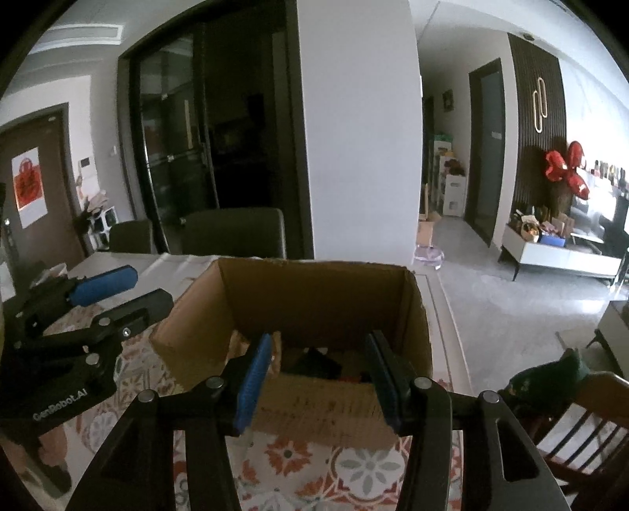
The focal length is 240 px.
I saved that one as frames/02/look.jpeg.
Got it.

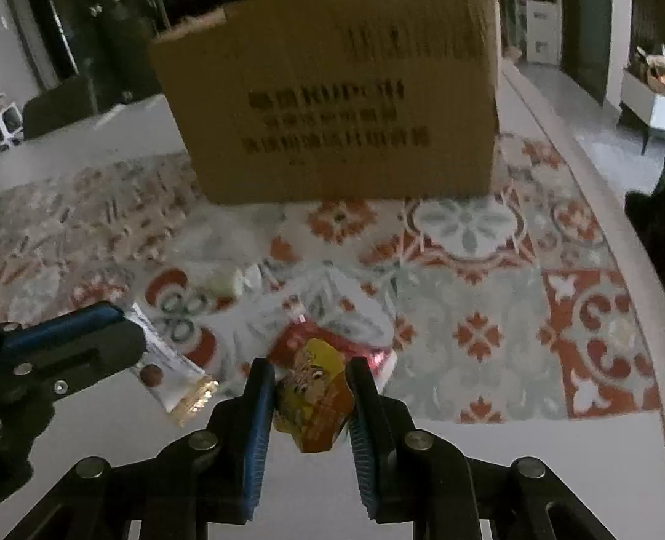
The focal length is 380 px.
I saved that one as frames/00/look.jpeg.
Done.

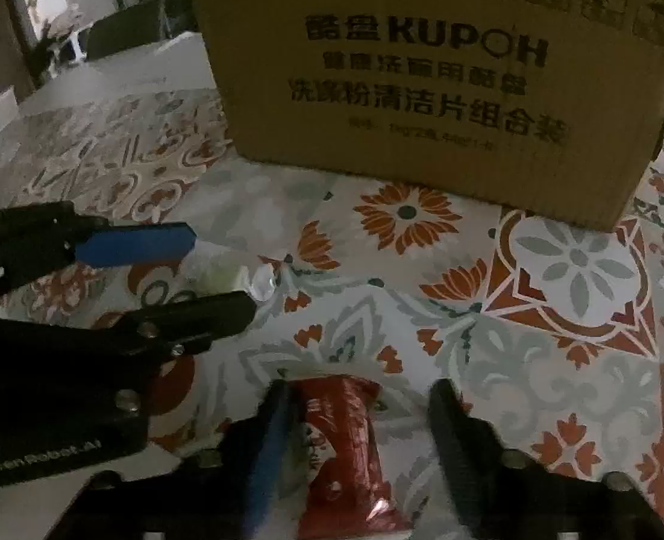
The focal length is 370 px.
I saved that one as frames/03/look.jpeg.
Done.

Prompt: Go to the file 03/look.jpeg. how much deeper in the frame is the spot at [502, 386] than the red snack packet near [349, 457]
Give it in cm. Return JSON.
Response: {"answer_cm": 2.4}

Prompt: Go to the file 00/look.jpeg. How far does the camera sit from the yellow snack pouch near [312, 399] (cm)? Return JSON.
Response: {"answer_cm": 9.7}

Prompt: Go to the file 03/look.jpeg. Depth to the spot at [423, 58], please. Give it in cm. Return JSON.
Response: {"answer_cm": 13.5}

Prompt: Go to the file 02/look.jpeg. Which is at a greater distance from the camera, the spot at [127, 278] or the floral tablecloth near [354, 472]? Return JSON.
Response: {"answer": "floral tablecloth near [354, 472]"}

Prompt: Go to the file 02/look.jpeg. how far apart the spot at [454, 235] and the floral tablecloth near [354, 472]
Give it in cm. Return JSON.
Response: {"answer_cm": 278.2}

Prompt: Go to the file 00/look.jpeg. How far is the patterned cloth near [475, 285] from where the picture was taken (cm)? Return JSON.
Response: {"answer_cm": 21.3}

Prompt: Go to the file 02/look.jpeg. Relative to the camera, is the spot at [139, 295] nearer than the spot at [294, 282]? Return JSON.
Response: {"answer": false}

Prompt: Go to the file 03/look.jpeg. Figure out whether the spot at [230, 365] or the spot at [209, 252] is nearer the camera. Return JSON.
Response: {"answer": "spot at [230, 365]"}

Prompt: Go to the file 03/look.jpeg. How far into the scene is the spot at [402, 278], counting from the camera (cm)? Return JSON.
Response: {"answer_cm": 15.9}

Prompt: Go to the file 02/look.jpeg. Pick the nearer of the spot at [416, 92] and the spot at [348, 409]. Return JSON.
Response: {"answer": "spot at [348, 409]"}

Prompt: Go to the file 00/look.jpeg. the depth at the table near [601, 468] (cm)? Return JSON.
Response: {"answer_cm": 12.4}

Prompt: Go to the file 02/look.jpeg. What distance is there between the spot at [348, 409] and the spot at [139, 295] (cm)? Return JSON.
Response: {"answer_cm": 59.7}

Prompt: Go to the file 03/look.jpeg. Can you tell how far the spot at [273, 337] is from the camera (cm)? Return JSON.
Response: {"answer_cm": 14.8}

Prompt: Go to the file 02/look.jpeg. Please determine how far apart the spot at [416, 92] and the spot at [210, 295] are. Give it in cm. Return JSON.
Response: {"answer_cm": 124.7}

